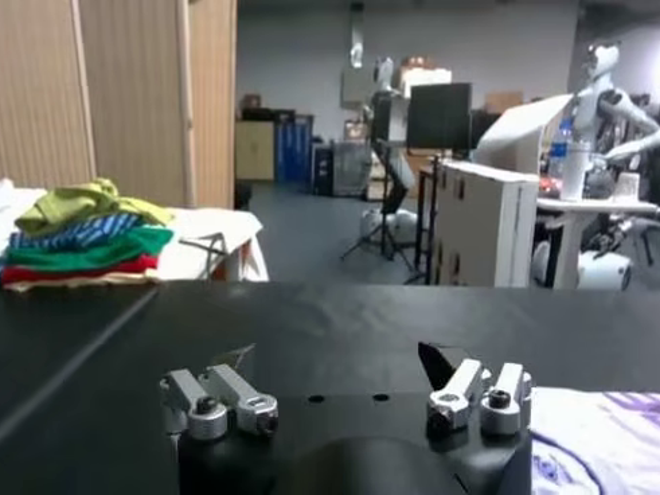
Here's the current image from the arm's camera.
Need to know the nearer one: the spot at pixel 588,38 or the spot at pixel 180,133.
the spot at pixel 180,133

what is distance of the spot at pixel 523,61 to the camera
6.37 m

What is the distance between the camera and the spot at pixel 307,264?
3.36 m

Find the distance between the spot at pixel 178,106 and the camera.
2.04 m

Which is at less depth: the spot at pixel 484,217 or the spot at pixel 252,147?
the spot at pixel 484,217

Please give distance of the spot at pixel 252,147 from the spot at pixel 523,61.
4.33 m

